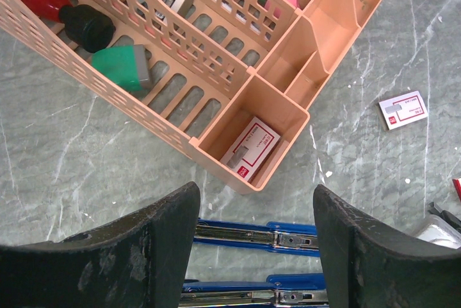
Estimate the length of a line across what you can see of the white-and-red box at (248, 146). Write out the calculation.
Real size ≈ 3.7 cm
Edges: (237, 138), (264, 158)
Size in the image = √((264 − 237)² + (158 − 138)²) = 34 px
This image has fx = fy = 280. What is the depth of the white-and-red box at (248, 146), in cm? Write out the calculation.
Distance = focal length × real size ÷ size in the image = 280 × 3.7 ÷ 34 = 30.5 cm
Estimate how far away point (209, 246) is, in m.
0.291
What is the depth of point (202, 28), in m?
0.329
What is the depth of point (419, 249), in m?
0.064
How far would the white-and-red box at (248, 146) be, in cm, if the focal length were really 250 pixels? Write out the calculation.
Distance = focal length × real size ÷ size in the image = 250 × 3.7 ÷ 34 = 27.2 cm
